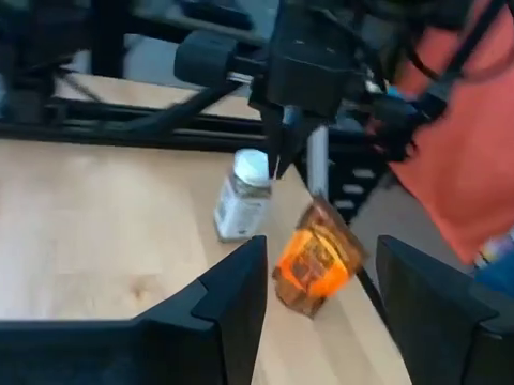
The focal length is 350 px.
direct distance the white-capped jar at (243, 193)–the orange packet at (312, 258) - 0.10 meters
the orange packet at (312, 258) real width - 0.07 meters
